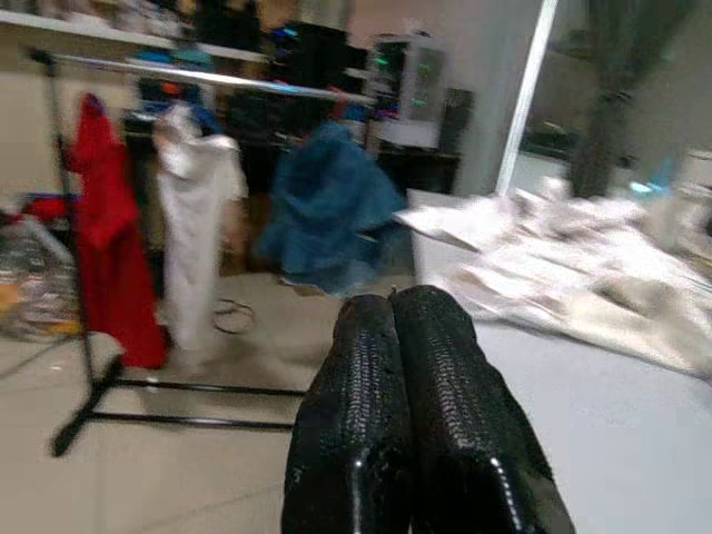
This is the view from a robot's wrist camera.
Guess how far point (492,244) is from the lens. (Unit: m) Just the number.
0.718
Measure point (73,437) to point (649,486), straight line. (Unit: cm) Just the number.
119.9
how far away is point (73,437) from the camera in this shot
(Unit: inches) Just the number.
42.3
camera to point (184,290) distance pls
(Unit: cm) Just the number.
107.7
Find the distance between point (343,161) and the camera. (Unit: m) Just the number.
0.986
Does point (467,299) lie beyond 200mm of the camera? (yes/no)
yes
